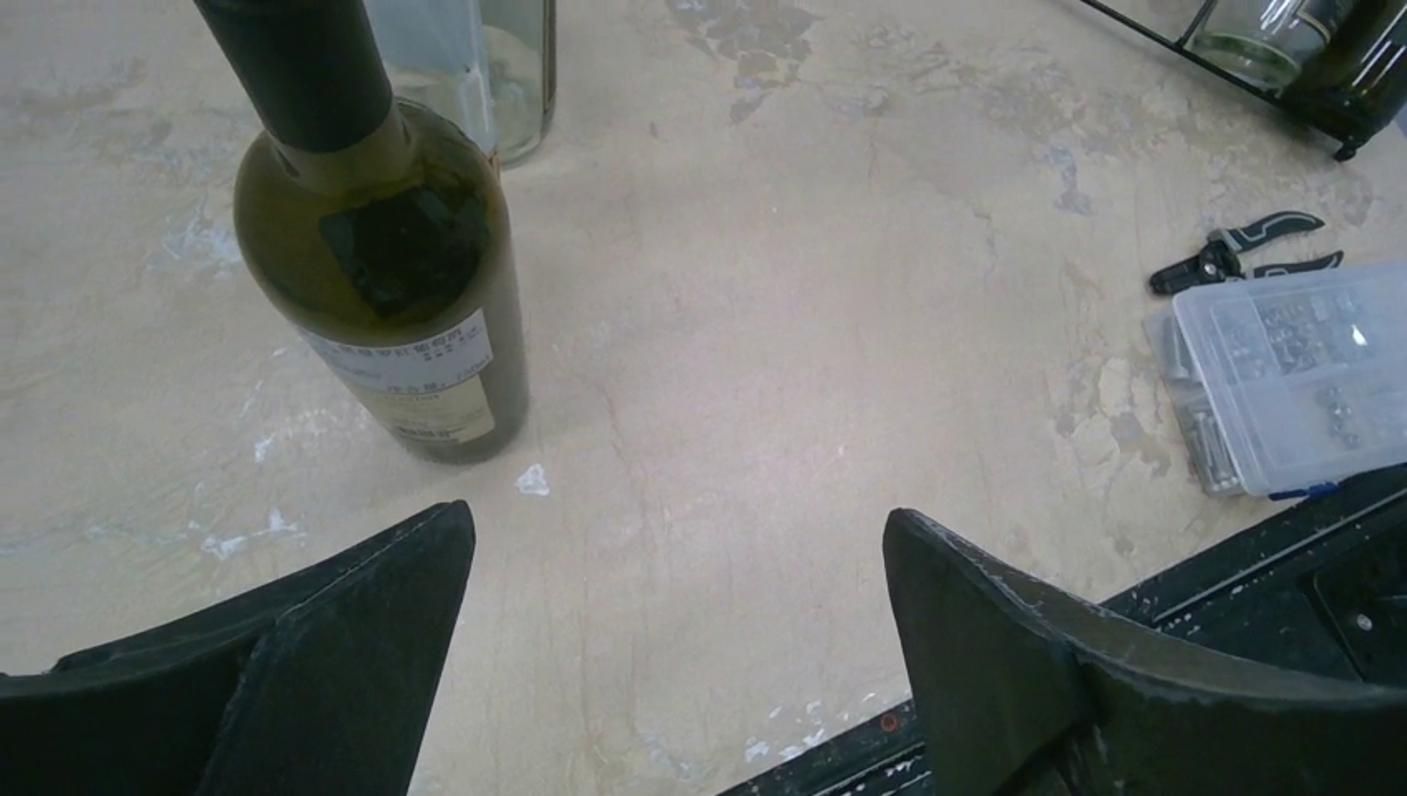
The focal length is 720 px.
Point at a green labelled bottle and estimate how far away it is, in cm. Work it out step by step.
Position in the image: (369, 194)
Edges: (240, 247), (503, 200)
Size in pixels = sqrt((503 - 240)**2 + (247 - 200)**2) = 267 px
True size ~ 7.0 cm
Distance = focal length * true size / size in pixels = 720 * 7.0 / 267 = 18.9 cm
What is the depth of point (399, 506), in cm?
36.0
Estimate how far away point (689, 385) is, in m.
0.410
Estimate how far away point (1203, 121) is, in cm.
55.8
